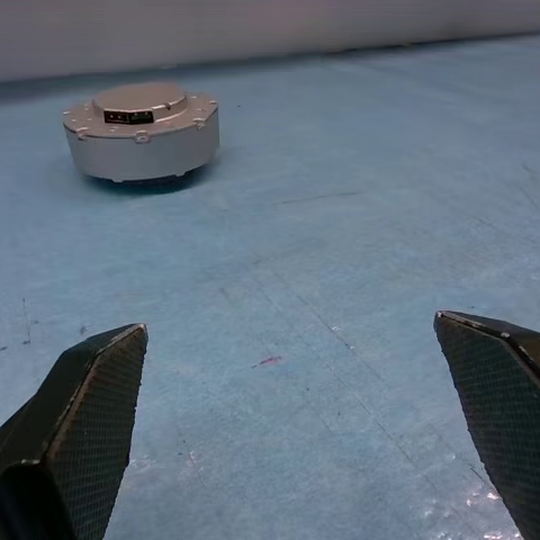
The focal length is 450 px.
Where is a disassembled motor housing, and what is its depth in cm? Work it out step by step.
Location: (152, 129)
Endpoints: (67, 138), (218, 124)
Size in pixels = √((218 − 67)² + (138 − 124)²) = 152 px
Real size ≈ 8.8 cm
Distance = focal length × real size / size in pixels = 450 × 8.8 / 152 = 26.1 cm
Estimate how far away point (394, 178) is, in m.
0.279
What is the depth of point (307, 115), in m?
0.378
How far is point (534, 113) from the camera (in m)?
0.384
